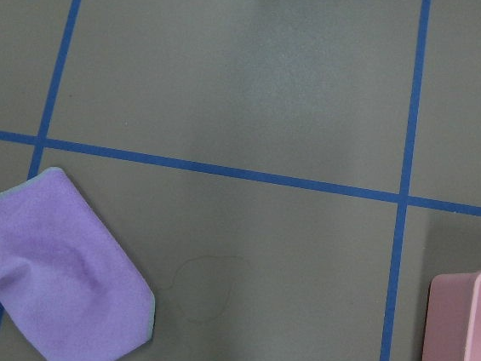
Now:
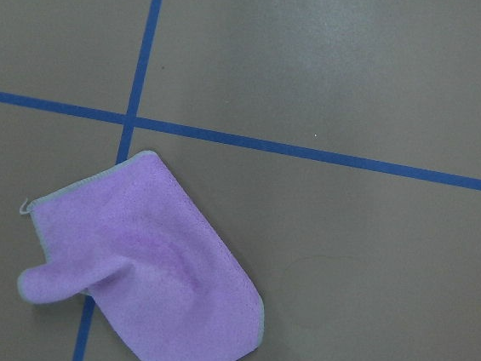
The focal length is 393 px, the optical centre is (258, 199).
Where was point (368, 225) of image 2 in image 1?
[249, 227]
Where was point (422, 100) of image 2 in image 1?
[295, 119]
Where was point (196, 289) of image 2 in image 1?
[94, 288]
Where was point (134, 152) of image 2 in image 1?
[42, 169]
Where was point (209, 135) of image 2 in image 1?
[110, 153]
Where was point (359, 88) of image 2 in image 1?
[241, 110]
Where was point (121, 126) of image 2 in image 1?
[32, 146]
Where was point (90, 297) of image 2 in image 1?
out of view
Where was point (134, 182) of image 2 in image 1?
[39, 194]
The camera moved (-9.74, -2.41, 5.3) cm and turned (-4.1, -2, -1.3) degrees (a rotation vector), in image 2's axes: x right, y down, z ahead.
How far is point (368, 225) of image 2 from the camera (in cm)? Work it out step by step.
Same point in image 1: (249, 227)
Lens distortion: small
Corrected for the turn = (249, 227) rotated by (4.1, 2, 1.3) degrees = (262, 199)
Parallax in x = 262 − 368 = -106 px
Pixels from centre = 262 − 258 = 4 px
Depth = (focal length × move right − pixels from centre × move ahead) ÷ parallax = (393 × (-9.74) − 4 × 5.3) ÷ (-106) = (-3827.82 − 21.2) ÷ (-106) = -3849.02 ÷ (-106) = 36.3 cm
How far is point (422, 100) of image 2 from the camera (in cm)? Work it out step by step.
Same point in image 1: (295, 119)
Lens distortion: small
Corrected for the turn = (295, 119) rotated by (4.1, 2, 1.3) degrees = (312, 90)
Parallax in x = 312 − 422 = -110 px
Pixels from centre = 312 − 258 = 54 px
Depth = (focal length × move right − pixels from centre × move ahead) ÷ parallax = (393 × (-9.74) − 54 × 5.3) ÷ (-110) = (-3827.82 − 286.2) ÷ (-110) = -4114.02 ÷ (-110) = 37.4 cm
